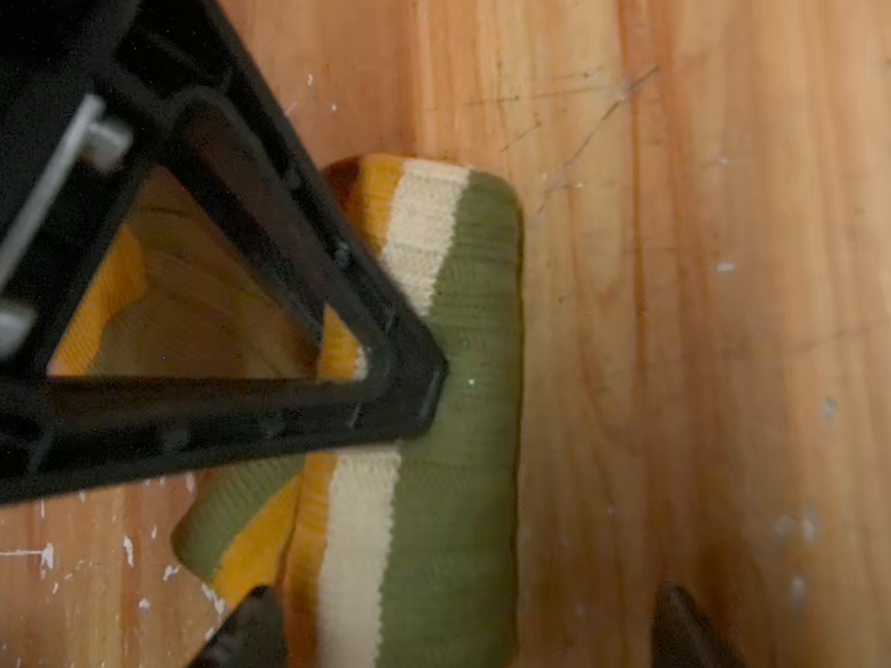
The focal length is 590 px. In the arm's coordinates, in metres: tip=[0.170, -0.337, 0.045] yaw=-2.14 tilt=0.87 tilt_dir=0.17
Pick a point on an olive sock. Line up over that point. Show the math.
Olive sock: at (441, 500)
Spot straight below the gripper: (501, 593)
Error right in the picture ≈ -0.007 m
Error up in the picture ≈ 0.016 m
Picture right, in the arm's axes = (cos(yaw), sin(yaw)) = (cos(-2.14), sin(-2.14)) = (-0.539, -0.842)
Picture up, in the arm's axes = (-sin(yaw), cos(yaw)) = (0.842, -0.539)
Move = error right × picture right + error up × picture up = -0.007 × (-0.539, -0.842) + 0.016 × (0.842, -0.539) = (0.017, -0.003) m
Target = tip + move = (0.170, -0.337) + (0.017, -0.003) = (0.187, -0.340) m
Length of the move = √(0.017² + (-0.003)²) = 0.017 m
Lined up already (within 0.02 m)? 0.017 < 0.02, so yes
